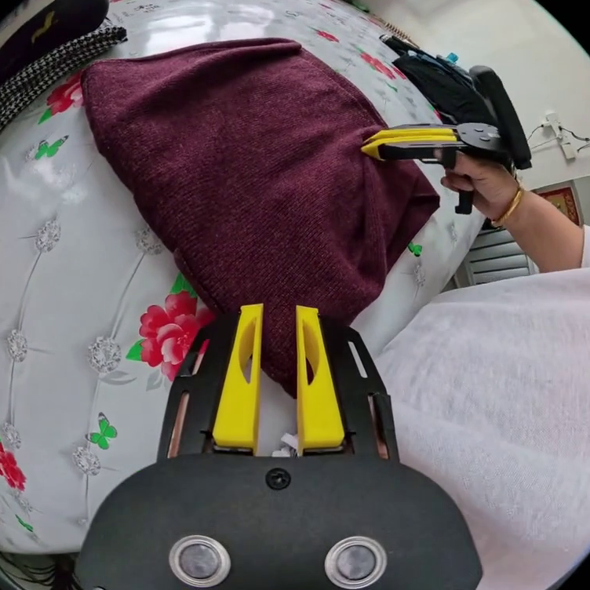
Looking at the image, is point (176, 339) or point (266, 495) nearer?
point (266, 495)

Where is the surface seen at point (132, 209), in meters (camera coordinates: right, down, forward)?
(-0.173, -0.095, 0.188)

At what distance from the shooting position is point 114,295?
0.595ft

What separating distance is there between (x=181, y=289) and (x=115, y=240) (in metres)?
0.092

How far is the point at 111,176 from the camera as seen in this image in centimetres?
16.2

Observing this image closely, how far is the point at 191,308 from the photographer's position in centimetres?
21.7

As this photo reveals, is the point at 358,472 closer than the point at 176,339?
Yes

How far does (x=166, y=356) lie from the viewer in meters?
0.202

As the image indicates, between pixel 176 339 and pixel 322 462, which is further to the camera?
pixel 176 339

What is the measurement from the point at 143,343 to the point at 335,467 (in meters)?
0.223

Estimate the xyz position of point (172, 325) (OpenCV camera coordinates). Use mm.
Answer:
(-127, 30, 208)

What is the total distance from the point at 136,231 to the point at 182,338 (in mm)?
126

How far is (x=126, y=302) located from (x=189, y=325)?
0.240 ft

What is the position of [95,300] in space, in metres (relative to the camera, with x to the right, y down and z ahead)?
(-0.207, 0.003, 0.171)

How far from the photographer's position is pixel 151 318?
0.652 ft

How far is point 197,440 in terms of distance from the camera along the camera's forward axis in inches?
2.16

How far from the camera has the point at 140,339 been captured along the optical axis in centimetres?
19.2

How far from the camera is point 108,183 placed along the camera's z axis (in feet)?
0.534

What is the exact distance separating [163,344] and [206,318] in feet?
0.181

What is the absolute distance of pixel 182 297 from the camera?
0.701ft

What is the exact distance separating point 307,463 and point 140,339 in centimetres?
21.8
